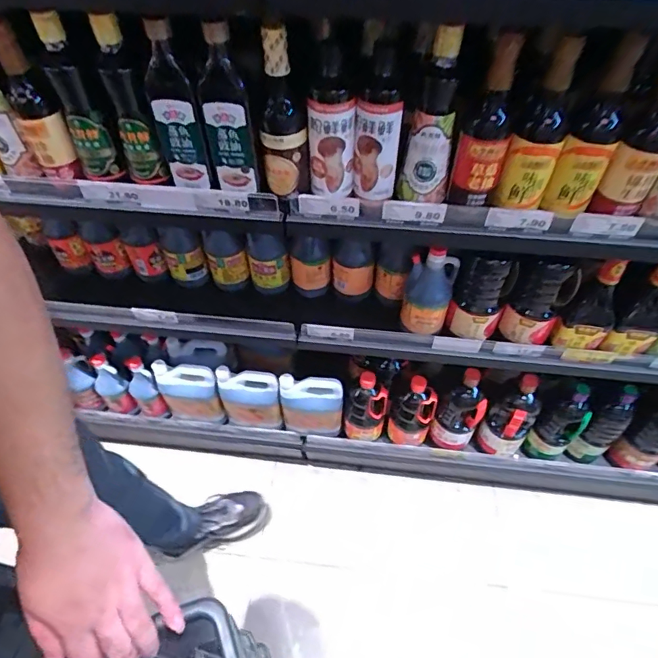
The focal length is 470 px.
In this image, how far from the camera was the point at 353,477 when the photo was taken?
127.2 cm

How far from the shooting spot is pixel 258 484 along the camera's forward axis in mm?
1293

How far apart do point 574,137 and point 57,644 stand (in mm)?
755

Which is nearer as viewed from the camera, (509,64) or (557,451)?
(509,64)

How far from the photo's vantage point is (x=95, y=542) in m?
0.382

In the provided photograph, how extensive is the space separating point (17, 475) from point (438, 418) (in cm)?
91.3

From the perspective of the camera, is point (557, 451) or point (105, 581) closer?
point (105, 581)

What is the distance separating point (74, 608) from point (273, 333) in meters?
0.622

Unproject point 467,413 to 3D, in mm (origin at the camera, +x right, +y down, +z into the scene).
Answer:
(315, 191, 1058)

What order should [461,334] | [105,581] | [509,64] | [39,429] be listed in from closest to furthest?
[39,429]
[105,581]
[509,64]
[461,334]

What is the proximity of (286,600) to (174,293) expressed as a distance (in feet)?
2.458

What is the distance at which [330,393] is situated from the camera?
3.502 ft

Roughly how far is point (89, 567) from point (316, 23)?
58.5 cm

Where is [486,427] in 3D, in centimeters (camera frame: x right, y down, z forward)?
(37.2, 23.4, 110.2)

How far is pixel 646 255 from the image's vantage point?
2.185 feet

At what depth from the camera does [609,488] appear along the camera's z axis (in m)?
1.150

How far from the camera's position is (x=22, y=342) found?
0.972 ft

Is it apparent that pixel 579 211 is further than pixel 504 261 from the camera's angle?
No

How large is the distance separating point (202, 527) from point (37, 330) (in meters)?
0.921

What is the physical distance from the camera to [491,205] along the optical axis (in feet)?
2.173

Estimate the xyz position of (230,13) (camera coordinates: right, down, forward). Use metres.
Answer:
(-0.106, -0.340, 0.503)

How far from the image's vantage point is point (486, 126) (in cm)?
59.7

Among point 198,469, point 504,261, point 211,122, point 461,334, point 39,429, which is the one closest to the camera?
point 39,429
